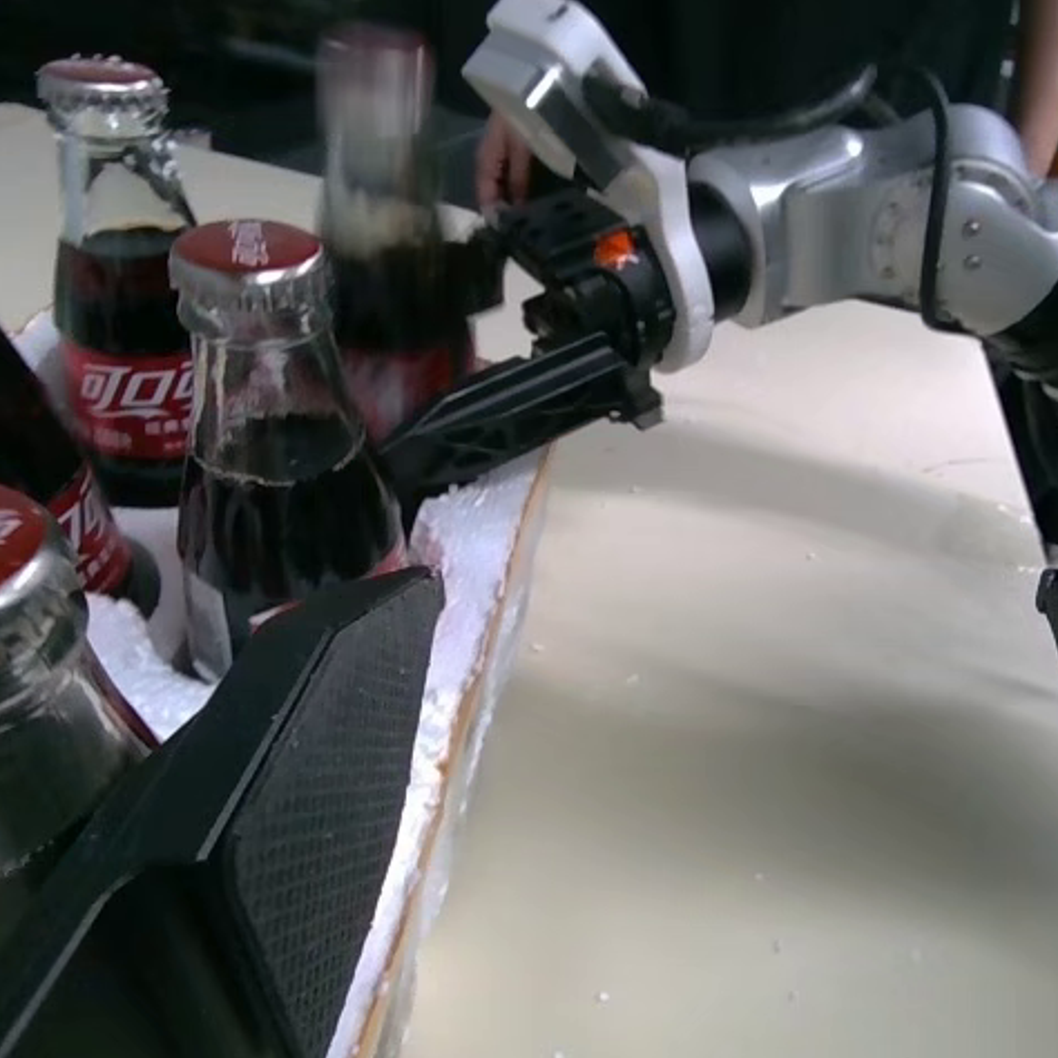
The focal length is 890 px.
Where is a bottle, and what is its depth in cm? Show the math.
Pixel: (123, 204)
Endpoints: (109, 58), (140, 506)
Size in pixels = √((140 − 109)² + (506 − 58)²) = 449 px
True size ≈ 12.5 cm
Distance from the camera = focal length × true size / size in pixels = 890 × 12.5 / 449 = 24.8 cm
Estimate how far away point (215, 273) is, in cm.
16.3
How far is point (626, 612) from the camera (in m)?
0.369
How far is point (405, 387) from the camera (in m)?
0.254
